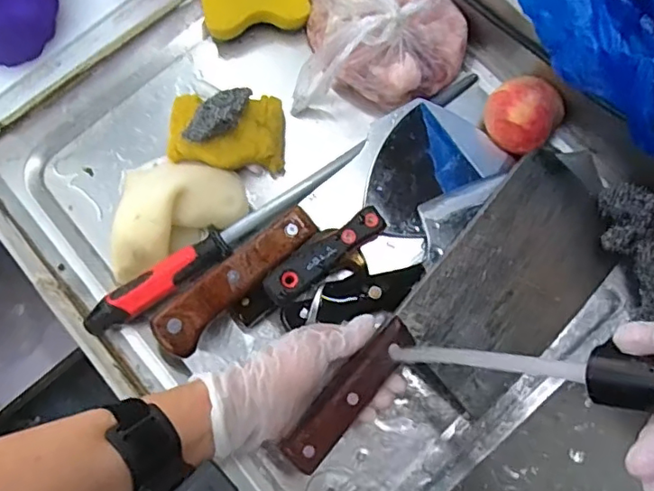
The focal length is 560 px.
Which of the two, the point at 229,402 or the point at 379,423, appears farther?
the point at 379,423

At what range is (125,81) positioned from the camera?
1.895 feet

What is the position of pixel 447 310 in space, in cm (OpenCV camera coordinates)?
(10.2, 5.5, 47.3)

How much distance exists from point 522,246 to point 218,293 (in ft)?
0.876

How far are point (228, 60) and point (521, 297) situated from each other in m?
0.371

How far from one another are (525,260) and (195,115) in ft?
1.077

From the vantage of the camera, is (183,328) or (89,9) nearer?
(183,328)

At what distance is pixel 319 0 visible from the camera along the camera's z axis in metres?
0.546

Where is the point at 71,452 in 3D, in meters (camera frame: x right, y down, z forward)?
(-0.148, 0.120, 0.330)

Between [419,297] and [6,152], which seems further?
[6,152]

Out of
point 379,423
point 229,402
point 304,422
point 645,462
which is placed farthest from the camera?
point 379,423

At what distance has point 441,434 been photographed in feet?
1.599

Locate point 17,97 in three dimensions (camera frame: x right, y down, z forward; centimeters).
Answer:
(-29.7, -14.1, 54.5)

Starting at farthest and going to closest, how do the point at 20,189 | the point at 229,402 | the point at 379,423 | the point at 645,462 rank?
the point at 20,189 → the point at 379,423 → the point at 229,402 → the point at 645,462

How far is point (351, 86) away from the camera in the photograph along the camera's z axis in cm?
56.1

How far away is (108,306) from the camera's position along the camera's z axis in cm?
49.0

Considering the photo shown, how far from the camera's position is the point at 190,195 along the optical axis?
1.668ft

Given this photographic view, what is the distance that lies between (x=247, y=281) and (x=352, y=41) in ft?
0.757

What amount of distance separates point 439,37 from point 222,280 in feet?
0.990

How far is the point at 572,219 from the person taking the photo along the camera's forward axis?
1.675 ft

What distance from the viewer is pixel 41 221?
0.545m

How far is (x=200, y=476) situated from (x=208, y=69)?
394mm

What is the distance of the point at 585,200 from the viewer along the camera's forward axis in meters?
0.514
